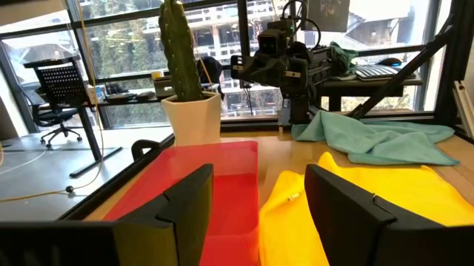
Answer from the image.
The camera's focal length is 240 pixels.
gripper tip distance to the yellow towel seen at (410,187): 15.3 inches.
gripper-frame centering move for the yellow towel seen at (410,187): 10.5 inches right; 6.1 inches down.
